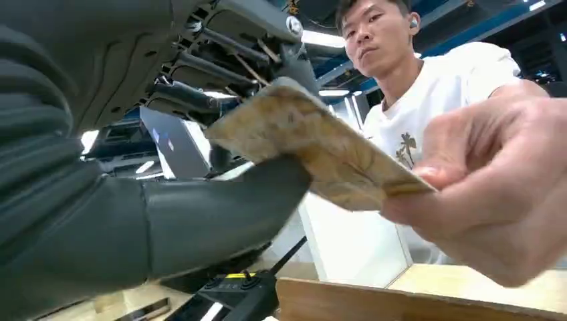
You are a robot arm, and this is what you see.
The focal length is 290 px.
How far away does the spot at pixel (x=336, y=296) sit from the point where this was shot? 156 millimetres
